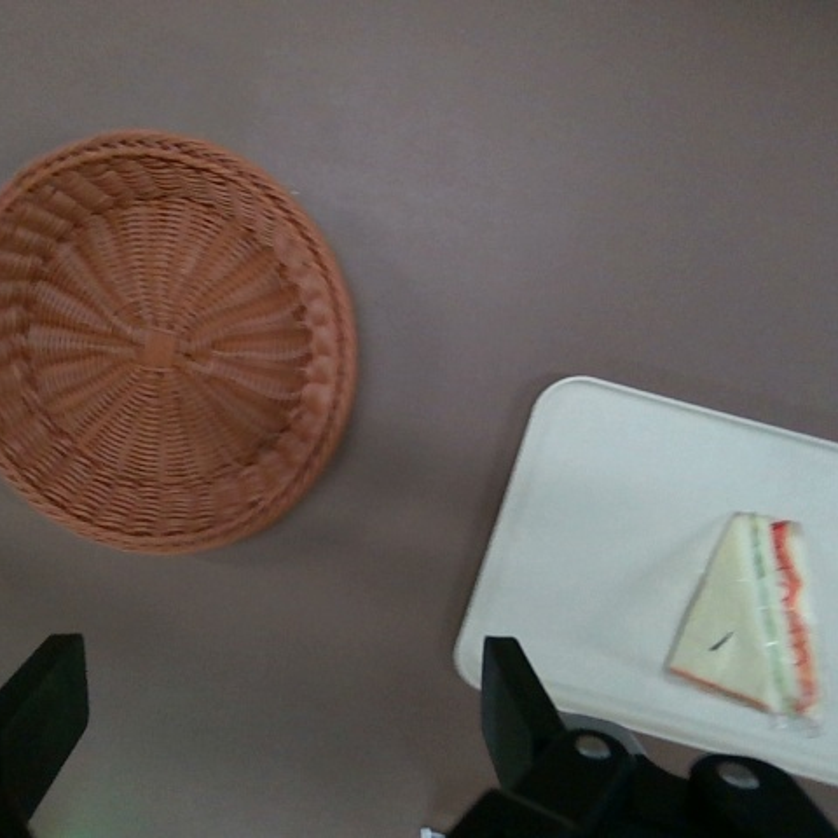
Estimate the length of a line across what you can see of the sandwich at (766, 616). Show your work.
Real size: about 14.6 cm
Edge pixels: (736, 699), (799, 531)
Size in the image = sqrt((799 - 736)^2 + (699 - 531)^2) = 179 px
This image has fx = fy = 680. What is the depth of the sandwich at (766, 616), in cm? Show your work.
Distance = focal length * real size / size in the image = 680 * 14.6 / 179 = 55.5 cm
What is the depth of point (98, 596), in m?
0.567
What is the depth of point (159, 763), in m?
0.594
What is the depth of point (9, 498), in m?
0.556
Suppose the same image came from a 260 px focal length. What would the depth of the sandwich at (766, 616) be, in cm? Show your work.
Distance = focal length * real size / size in the image = 260 * 14.6 / 179 = 21.2 cm
